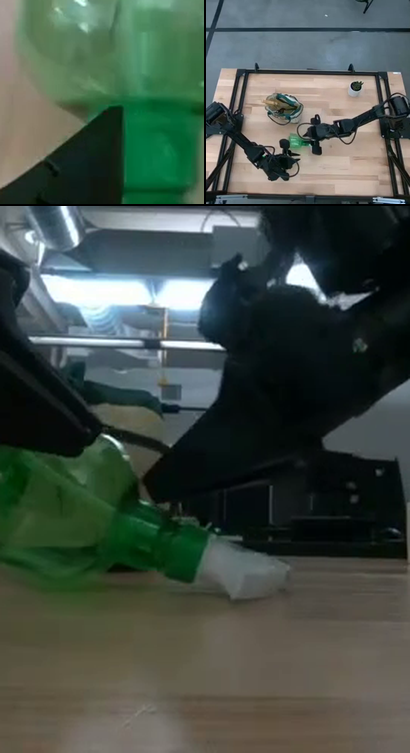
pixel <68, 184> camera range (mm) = 70
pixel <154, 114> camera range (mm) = 113
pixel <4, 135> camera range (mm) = 178
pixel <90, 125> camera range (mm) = 97
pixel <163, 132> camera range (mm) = 113
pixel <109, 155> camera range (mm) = 85
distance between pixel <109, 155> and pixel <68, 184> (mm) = 17
